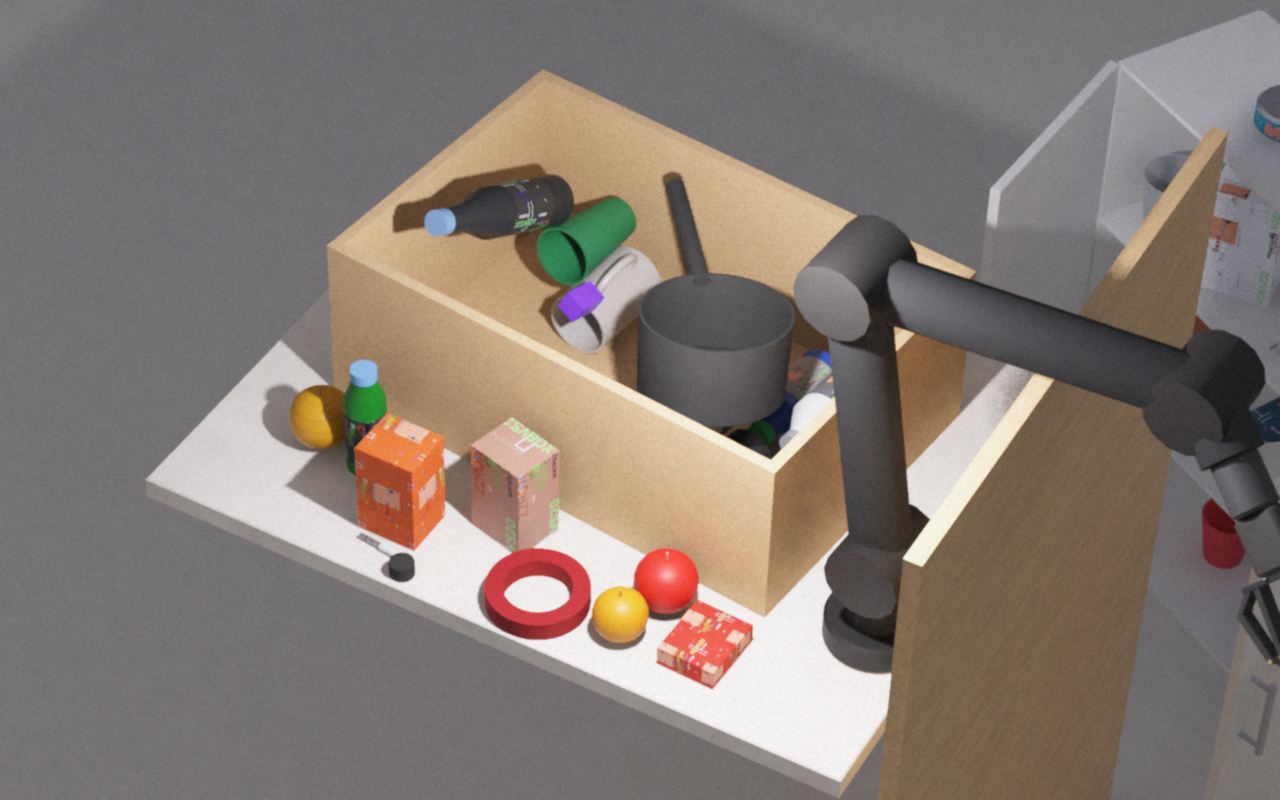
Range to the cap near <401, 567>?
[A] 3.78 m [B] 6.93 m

A

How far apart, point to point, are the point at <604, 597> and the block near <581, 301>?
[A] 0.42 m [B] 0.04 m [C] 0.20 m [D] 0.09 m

A

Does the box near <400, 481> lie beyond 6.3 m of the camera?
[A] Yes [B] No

B

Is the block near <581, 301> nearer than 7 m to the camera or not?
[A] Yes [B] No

A

